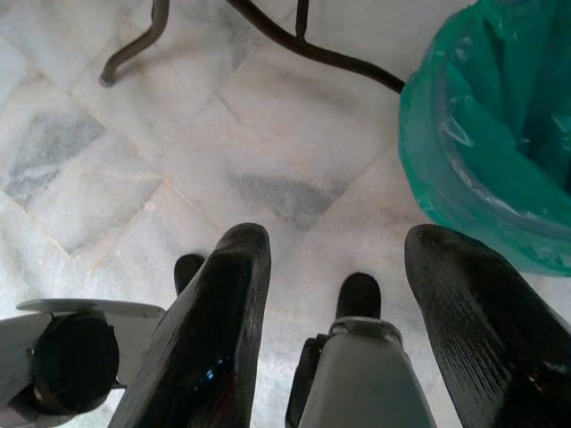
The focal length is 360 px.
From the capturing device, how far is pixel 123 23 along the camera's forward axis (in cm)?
77.8

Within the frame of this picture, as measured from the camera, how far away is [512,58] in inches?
15.05

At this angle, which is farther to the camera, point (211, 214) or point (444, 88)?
point (211, 214)

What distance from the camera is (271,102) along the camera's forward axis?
0.689m

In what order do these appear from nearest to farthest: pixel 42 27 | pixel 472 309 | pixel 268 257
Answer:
1. pixel 472 309
2. pixel 268 257
3. pixel 42 27

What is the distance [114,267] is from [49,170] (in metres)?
0.263

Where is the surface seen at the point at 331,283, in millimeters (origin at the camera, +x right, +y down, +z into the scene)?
(80, 125, 629)

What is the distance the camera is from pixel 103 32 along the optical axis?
785 mm

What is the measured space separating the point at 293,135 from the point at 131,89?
14.32 inches

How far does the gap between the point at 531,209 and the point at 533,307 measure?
33.2cm

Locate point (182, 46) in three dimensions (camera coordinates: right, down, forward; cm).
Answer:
(-21.3, -34.1, 74.0)

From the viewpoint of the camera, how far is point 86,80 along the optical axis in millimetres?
774

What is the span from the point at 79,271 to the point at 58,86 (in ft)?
1.353

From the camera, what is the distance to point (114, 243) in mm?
704

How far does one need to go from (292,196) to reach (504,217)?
1.231 ft

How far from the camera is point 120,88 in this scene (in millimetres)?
753

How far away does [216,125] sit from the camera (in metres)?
0.702

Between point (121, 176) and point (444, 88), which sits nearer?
point (444, 88)

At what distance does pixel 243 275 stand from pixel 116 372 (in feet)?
1.111

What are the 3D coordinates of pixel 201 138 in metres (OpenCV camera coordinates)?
(-0.165, -0.143, 0.703)

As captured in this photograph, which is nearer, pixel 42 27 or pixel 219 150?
pixel 219 150

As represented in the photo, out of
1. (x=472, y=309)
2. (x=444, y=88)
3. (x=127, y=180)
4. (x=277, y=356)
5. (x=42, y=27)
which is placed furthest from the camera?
(x=42, y=27)

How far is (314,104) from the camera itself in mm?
674
